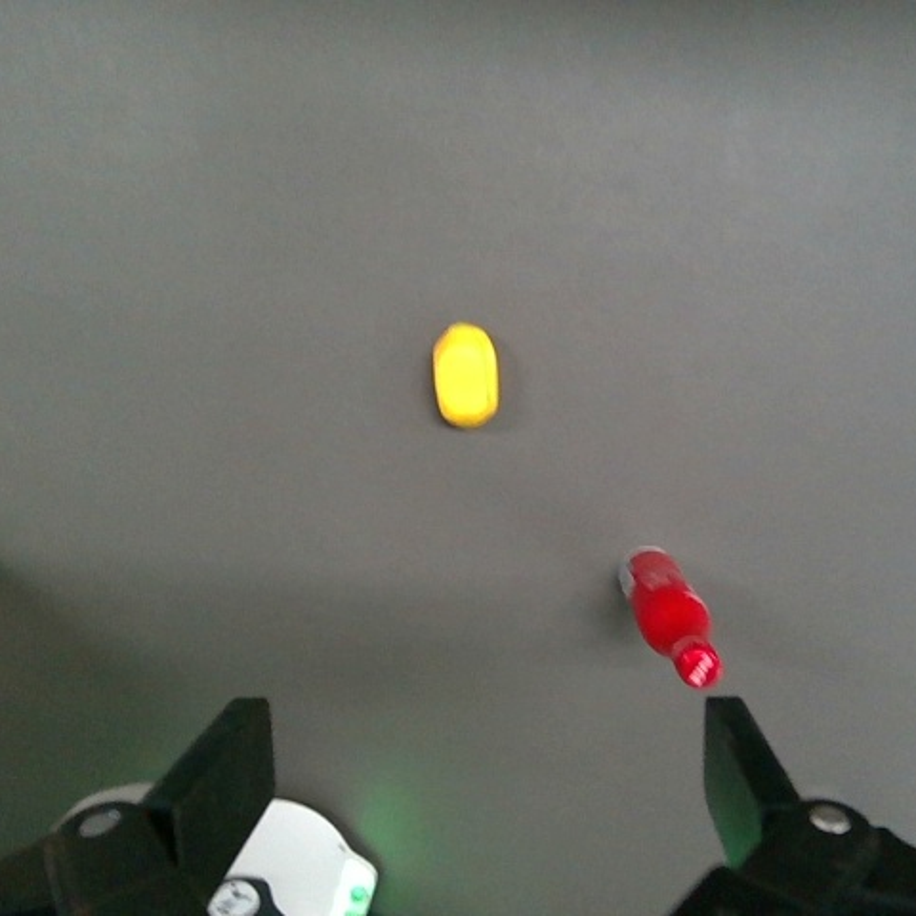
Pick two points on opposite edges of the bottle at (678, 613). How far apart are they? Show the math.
Real size: about 5.0 cm
Opposite edges: (643, 637), (700, 599)
Size in pixels = sqrt((700 - 643)^2 + (637 - 599)^2) = 69 px
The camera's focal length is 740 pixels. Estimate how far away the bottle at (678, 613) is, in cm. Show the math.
Depth = focal length * real size / size in pixels = 740 * 5.0 / 69 = 53.6 cm
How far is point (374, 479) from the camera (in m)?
0.629
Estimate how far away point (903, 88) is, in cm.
59.3
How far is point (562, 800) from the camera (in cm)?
68.9
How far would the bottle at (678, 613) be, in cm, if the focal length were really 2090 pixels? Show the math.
Depth = focal length * real size / size in pixels = 2090 * 5.0 / 69 = 151.4 cm
